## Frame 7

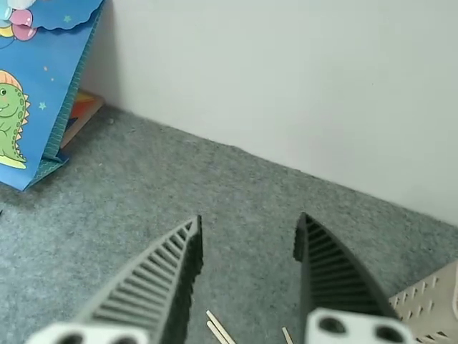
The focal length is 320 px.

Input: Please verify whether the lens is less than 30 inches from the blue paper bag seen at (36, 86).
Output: yes
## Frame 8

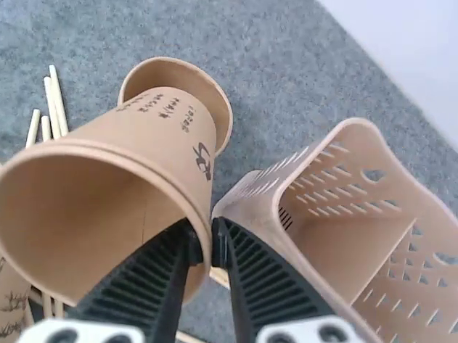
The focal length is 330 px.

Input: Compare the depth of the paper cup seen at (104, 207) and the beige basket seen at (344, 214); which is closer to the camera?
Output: the paper cup
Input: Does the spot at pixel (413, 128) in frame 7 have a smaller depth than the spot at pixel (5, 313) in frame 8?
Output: no
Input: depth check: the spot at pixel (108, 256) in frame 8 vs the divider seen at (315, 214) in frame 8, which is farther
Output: the divider seen at (315, 214) in frame 8
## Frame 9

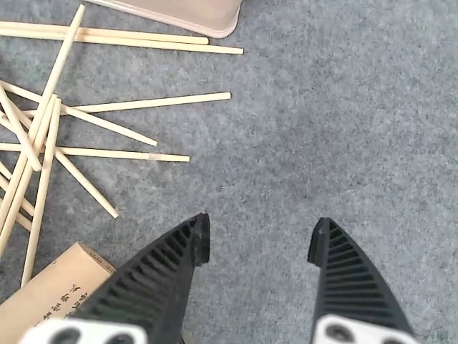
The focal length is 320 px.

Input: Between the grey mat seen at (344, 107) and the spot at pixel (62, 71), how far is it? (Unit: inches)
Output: approx. 9.7 inches
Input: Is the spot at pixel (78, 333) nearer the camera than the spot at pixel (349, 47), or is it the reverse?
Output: the spot at pixel (78, 333)
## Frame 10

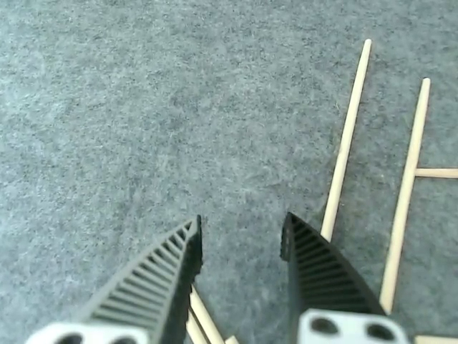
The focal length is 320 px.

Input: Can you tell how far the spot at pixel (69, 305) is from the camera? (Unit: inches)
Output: approx. 6.5 inches
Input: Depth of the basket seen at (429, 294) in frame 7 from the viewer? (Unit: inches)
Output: approx. 12.2 inches
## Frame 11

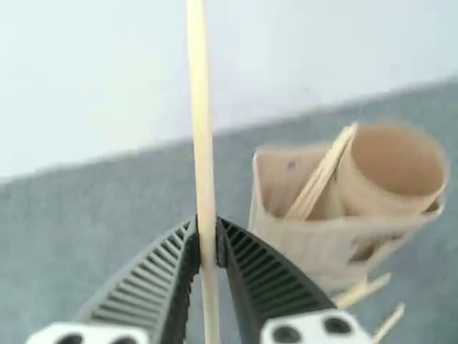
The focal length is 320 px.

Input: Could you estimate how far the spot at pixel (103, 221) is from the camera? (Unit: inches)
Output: approx. 16.7 inches
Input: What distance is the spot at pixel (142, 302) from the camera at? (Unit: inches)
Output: approx. 3.3 inches
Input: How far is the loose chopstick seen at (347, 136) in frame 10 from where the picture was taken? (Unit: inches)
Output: approx. 7.9 inches
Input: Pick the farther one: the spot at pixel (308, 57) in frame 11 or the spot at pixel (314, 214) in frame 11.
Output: the spot at pixel (308, 57) in frame 11
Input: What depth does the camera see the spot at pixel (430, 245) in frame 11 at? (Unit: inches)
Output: approx. 16.2 inches
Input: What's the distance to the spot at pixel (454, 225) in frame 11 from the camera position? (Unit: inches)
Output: approx. 16.8 inches
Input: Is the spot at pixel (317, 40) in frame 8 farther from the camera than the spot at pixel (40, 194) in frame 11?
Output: no
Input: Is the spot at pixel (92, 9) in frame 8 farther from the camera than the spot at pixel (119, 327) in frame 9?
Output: yes
